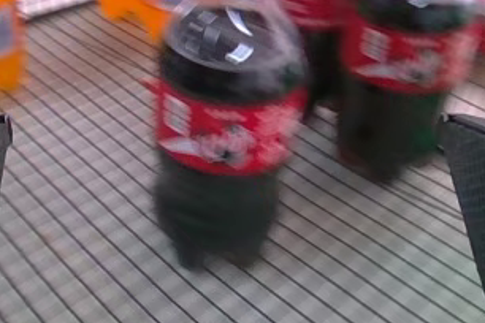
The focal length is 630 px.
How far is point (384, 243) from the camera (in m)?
0.317
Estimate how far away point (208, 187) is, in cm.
26.3
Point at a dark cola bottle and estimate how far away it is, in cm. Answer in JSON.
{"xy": [408, 51], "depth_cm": 29.5}
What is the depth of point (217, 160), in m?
0.254
